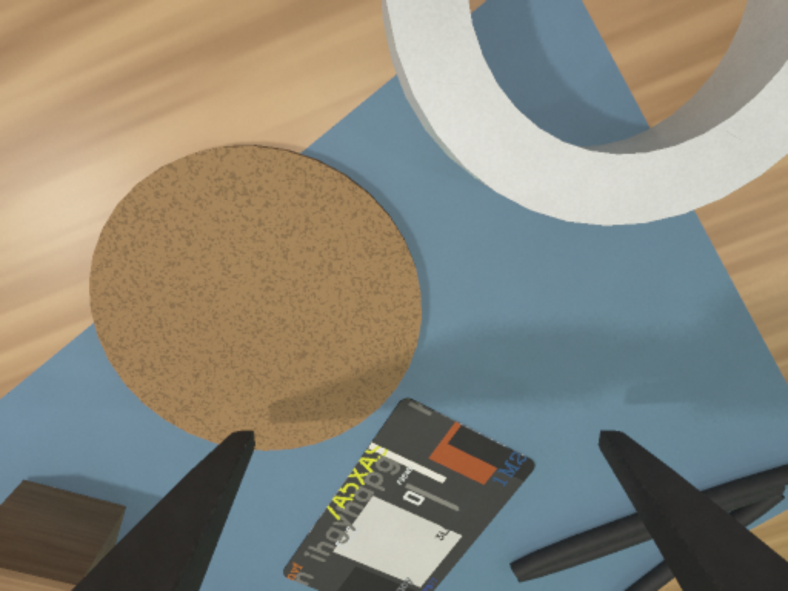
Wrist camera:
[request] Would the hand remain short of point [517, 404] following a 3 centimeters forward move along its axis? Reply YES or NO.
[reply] NO
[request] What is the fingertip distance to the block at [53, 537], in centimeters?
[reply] 11.5 centimeters
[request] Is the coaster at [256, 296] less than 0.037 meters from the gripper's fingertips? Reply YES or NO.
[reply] NO
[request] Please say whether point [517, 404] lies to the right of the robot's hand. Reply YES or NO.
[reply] YES
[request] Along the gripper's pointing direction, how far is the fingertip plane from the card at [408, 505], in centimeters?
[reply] 1.7 centimeters
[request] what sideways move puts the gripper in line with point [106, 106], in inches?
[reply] 3.2 inches left
